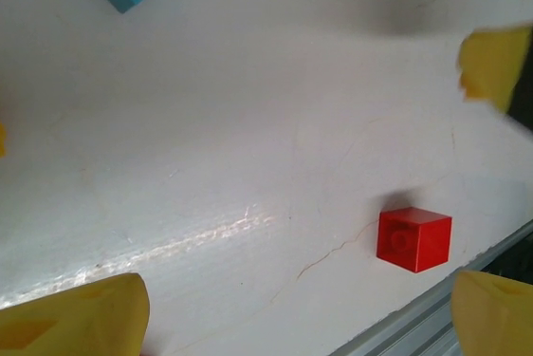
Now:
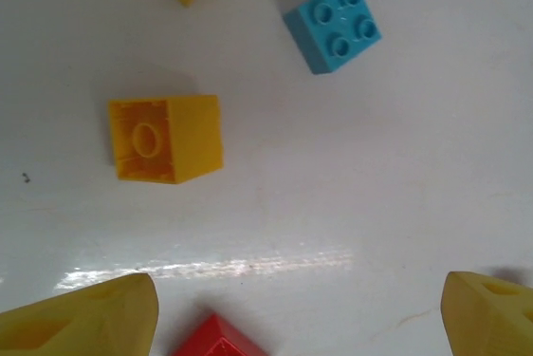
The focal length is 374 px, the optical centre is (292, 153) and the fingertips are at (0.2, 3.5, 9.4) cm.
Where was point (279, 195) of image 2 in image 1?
[112, 172]
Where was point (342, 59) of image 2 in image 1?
out of view
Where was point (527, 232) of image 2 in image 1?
[409, 152]
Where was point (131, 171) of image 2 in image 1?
out of view
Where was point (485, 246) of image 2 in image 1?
[370, 176]
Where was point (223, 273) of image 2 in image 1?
[60, 285]
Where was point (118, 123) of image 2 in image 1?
out of view
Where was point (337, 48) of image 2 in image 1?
out of view
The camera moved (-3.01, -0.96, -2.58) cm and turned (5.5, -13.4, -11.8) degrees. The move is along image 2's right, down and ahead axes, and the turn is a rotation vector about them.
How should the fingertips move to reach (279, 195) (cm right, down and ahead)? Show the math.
Same point in image 1: (112, 172)
Lens distortion: small
Without the rotation = (112, 172) rotated by (-5.5, 13.4, 11.8) degrees = (206, 179)
Parallax in x = 206 - 279 = -73 px
Pixels from centre = 206 - 292 = -86 px
Depth = (focal length * move right - pixels from centre * move ahead) / parallax = (374 * (-3.01) - (-86) * (-2.58)) / (-73) = (-1125.74 - 221.88) / (-73) = -1347.62 / (-73) = 18.5 cm
Right of the camera = (x - centre x) * depth / focal length = (279 - 292) * 18.5 / 374 = -0.6 cm
Down from the camera = (y - centre y) * depth / focal length = (195 - 153) * 18.5 / 374 = 2.1 cm
Offset = (right, down, depth) - fingertips = (-0.6, 2.1, 18.5) - (0.2, 3.5, 9.4) = (-0.8, -1.4, 9.1) cm
Between the fingers? no
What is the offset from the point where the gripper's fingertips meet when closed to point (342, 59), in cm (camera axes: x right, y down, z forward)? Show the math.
Same point in image 1: out of view, so can't triangulate
Depth: about 16.8 cm
Right of the camera = (x - centre x) * depth / focal length = (342 - 292) * 16.8 / 374 = 2.2 cm
Down from the camera = (y - centre y) * depth / focal length = (59 - 153) * 16.8 / 374 = -4.2 cm
Offset = (right, down, depth) - fingertips = (2.2, -4.2, 16.8) - (0.2, 3.5, 9.4) = (2.0, -7.7, 7.4) cm
Between the fingers? no
